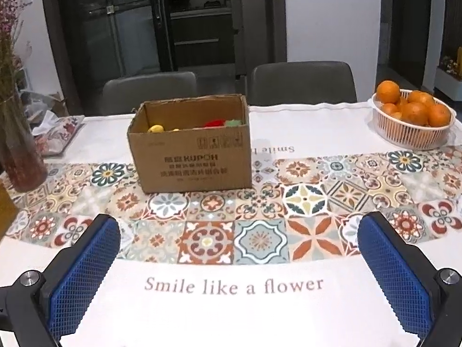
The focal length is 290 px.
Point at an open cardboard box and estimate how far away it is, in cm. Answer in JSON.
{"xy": [192, 144], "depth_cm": 53.4}
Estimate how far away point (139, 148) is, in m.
0.537
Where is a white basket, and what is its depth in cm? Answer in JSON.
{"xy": [412, 132], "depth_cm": 63.7}
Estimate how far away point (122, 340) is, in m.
0.311
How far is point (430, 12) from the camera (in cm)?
238.2
